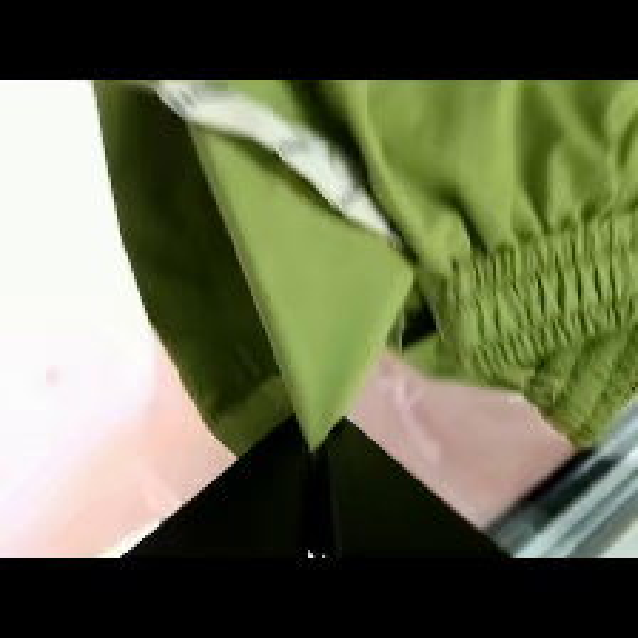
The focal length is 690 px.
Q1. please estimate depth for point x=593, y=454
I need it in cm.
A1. About 45.3 centimeters.

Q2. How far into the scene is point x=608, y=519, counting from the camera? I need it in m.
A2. It's 0.473 meters away.

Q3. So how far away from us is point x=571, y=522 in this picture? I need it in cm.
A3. 45.0 centimeters or so.

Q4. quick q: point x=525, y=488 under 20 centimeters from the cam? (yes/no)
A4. no

